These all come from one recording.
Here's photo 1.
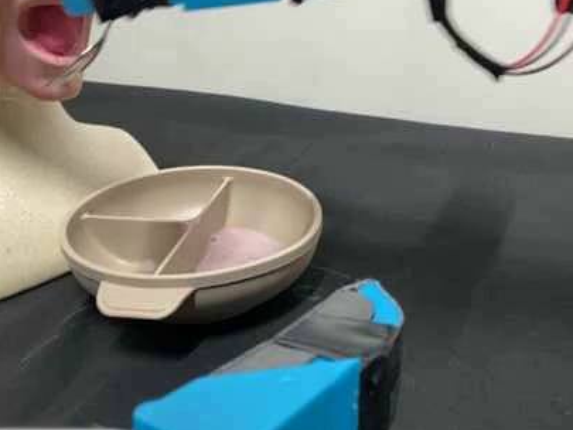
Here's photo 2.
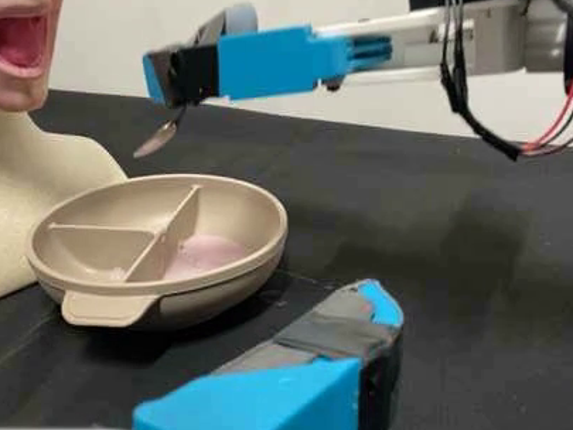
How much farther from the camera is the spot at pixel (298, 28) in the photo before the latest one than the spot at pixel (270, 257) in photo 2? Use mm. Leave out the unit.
337
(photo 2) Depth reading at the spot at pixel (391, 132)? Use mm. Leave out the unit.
698
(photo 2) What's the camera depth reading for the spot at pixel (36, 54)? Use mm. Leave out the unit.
411
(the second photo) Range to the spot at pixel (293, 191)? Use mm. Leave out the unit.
580
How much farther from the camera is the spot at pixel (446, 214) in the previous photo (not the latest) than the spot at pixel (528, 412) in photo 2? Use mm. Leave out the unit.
181
